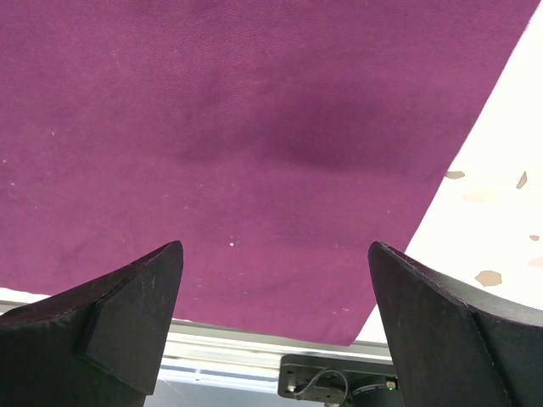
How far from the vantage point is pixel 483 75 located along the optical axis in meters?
0.148

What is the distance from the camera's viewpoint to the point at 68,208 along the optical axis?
0.219 m

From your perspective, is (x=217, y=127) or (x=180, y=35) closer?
(x=180, y=35)

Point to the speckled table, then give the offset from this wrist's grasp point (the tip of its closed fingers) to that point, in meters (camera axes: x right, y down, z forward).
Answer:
[492, 212], offset (0.127, -0.016, 0.045)

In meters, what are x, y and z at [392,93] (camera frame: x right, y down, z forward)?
(0.054, -0.054, 0.156)

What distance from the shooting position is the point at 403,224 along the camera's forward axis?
20.2 centimetres

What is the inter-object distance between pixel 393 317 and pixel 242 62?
0.126 metres

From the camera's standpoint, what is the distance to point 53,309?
7.5 centimetres

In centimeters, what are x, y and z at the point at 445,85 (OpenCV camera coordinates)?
(7.6, -5.7, 15.2)

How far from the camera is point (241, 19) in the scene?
0.143 meters

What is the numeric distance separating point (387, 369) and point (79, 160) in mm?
301

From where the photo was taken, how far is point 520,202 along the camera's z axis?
0.617 ft

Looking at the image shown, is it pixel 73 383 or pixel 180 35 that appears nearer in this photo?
pixel 73 383

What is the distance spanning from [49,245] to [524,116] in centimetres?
30.8

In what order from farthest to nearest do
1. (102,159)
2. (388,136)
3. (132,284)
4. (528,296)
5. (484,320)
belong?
(528,296), (102,159), (388,136), (132,284), (484,320)

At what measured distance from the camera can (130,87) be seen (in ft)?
0.544

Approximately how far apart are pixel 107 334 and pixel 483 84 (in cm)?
17.6

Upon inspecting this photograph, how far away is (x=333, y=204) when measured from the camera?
7.79 inches
